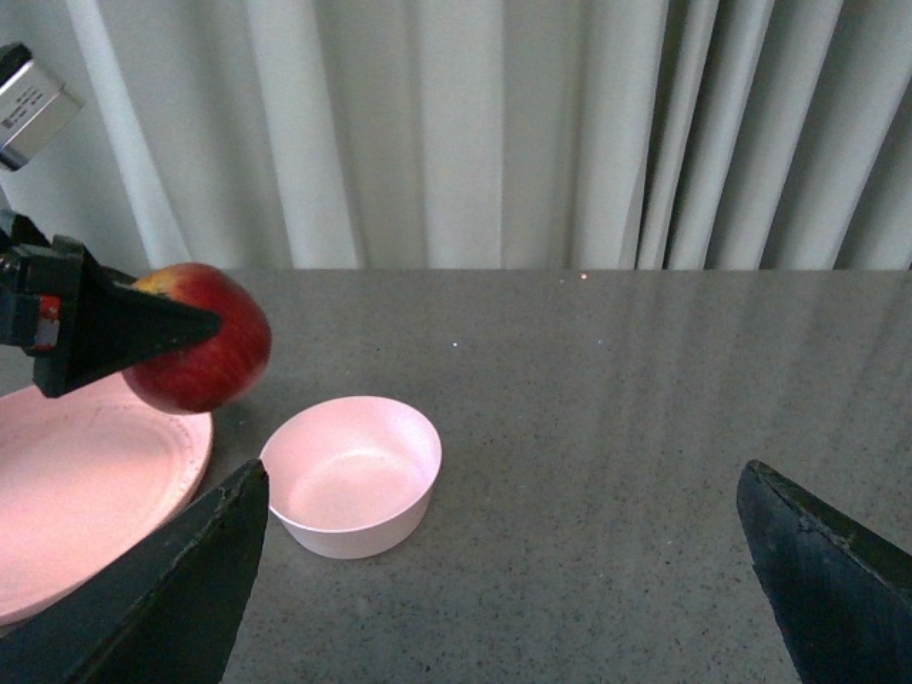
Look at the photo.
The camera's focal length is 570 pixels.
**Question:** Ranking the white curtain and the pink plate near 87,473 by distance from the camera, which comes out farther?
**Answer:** The white curtain.

